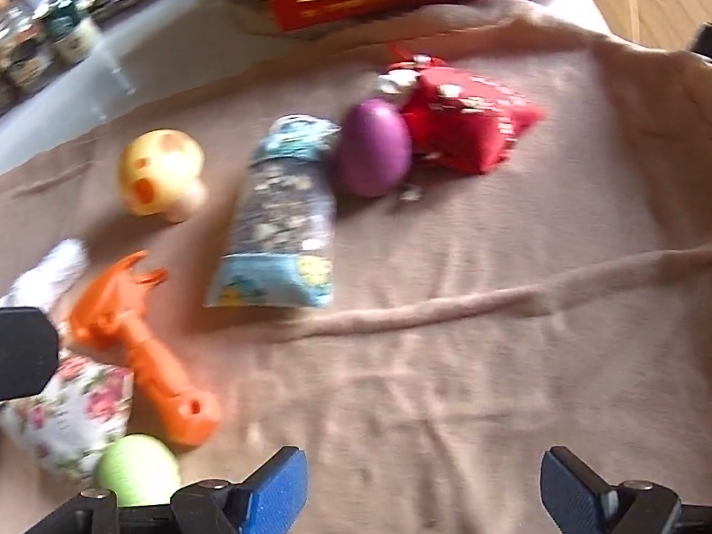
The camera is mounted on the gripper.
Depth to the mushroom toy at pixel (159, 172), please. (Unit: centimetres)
28.8 centimetres
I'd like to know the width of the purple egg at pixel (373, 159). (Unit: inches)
1.6 inches
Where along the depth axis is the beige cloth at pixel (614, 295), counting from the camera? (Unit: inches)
10.9 inches
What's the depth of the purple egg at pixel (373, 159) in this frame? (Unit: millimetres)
281 millimetres
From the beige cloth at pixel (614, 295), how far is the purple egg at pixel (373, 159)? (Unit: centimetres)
14.9 centimetres
